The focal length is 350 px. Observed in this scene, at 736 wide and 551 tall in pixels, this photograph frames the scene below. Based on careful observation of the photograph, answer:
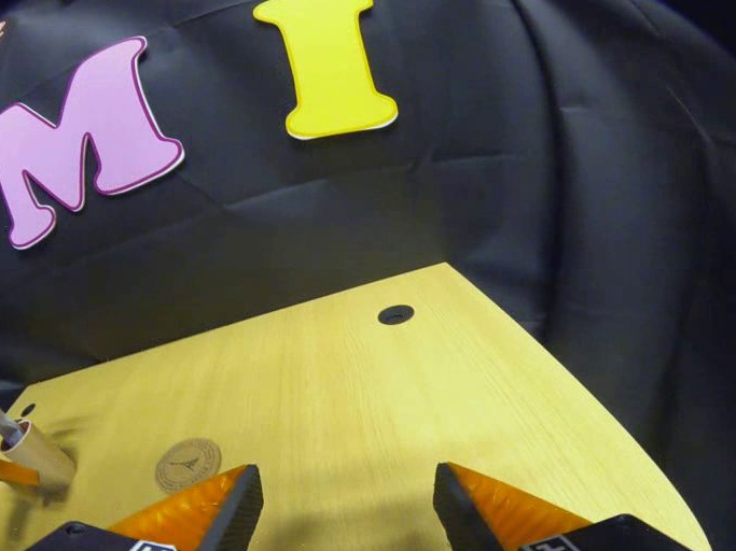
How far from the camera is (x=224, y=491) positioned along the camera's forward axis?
0.103m

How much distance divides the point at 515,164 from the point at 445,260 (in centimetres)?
22.8

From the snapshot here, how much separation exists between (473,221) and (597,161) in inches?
9.80

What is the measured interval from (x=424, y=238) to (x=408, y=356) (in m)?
0.253

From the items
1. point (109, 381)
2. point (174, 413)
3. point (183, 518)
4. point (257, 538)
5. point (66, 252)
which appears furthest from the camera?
point (109, 381)

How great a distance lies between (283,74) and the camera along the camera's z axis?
1.309 ft

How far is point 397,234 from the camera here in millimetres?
552

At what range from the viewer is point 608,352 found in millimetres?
510

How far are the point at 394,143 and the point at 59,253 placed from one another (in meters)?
0.589

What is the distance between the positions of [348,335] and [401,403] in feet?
0.528

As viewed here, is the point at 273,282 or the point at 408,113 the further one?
the point at 273,282

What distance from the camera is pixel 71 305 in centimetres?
47.7

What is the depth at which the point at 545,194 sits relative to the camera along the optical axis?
53.1 cm

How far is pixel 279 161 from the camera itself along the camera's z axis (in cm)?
46.2

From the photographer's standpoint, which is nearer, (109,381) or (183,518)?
(183,518)

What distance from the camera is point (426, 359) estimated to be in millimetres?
372

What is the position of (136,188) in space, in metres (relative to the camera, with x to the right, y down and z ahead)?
(-0.340, -0.163, 0.425)

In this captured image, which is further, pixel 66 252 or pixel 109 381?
pixel 109 381

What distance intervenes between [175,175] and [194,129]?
84 millimetres

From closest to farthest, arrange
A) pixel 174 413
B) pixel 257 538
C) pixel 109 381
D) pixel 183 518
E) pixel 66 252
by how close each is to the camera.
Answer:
pixel 183 518 → pixel 257 538 → pixel 174 413 → pixel 66 252 → pixel 109 381

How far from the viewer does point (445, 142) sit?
48.5 cm

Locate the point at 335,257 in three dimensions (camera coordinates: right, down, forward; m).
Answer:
(-0.051, -0.033, 0.556)

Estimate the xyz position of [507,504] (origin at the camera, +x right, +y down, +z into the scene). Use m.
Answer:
(0.053, 0.089, 0.090)
